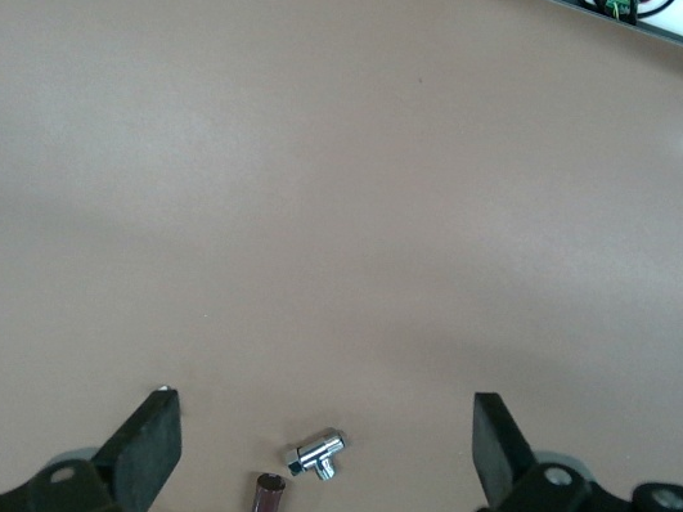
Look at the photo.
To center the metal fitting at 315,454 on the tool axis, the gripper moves 3.2 cm left and 18.9 cm down.
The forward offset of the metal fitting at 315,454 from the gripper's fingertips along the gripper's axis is 31.6 cm.
